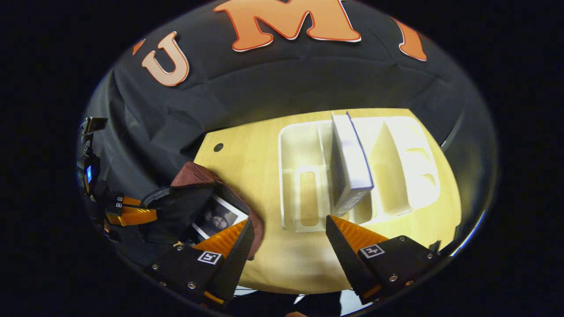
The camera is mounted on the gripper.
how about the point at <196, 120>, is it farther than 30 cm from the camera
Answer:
yes
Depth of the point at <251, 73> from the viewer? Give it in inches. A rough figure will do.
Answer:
approx. 14 in
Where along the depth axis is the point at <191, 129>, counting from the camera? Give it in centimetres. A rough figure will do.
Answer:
approx. 62 cm
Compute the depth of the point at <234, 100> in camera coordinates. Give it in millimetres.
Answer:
approx. 473 mm
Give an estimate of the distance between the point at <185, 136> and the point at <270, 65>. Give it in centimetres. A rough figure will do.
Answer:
approx. 58 cm
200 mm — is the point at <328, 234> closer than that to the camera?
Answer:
yes
